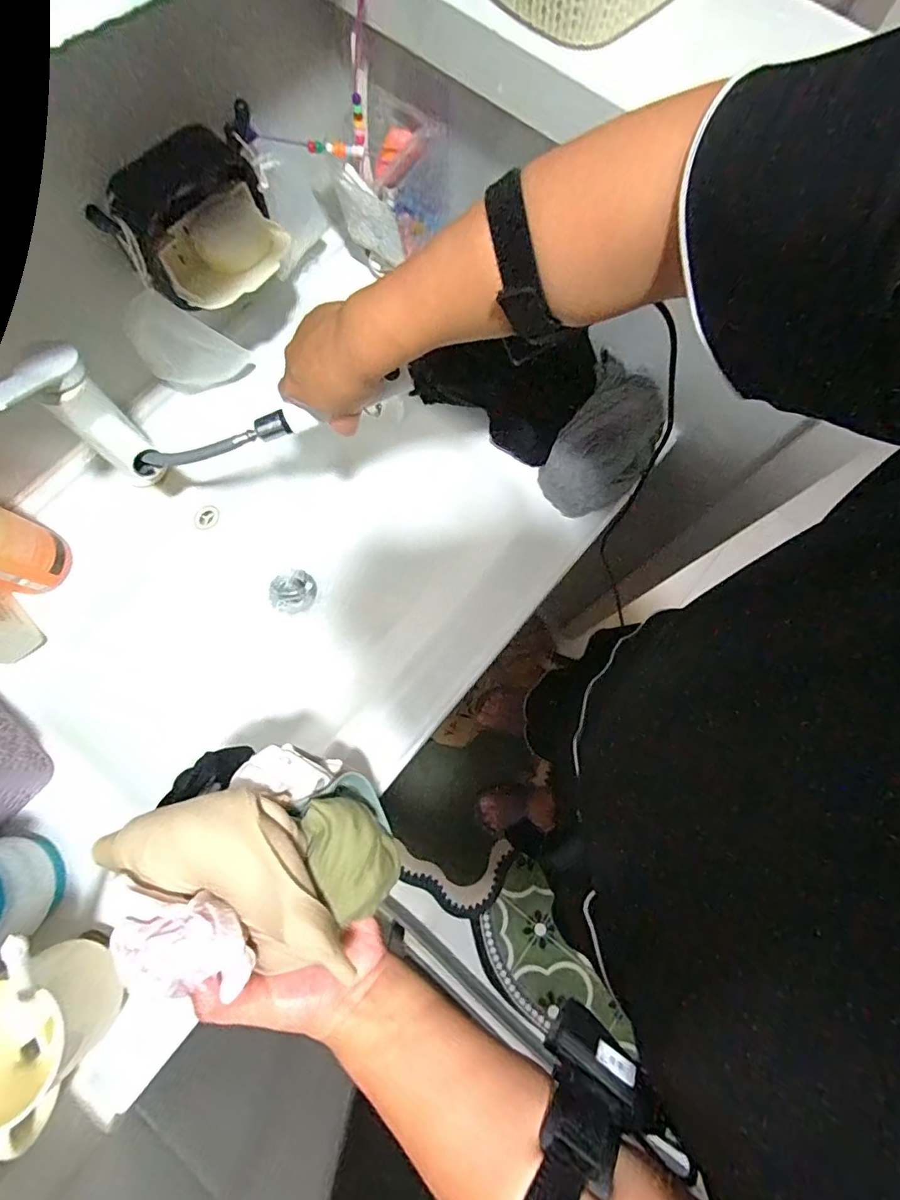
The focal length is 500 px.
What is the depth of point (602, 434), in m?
0.48
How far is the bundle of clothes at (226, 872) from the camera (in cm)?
31.4
